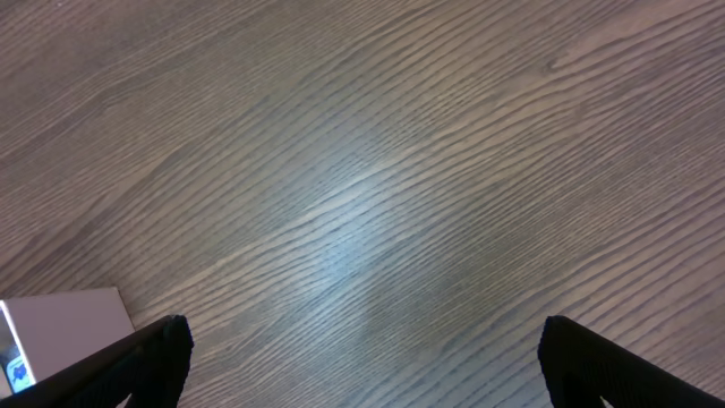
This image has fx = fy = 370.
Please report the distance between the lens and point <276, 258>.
About 342 millimetres
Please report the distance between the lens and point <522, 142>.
About 339 millimetres
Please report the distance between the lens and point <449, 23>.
About 362 millimetres
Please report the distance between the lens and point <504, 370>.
About 312 millimetres
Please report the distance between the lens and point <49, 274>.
About 357 millimetres
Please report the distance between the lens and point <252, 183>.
About 354 millimetres
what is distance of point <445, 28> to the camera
About 362 millimetres
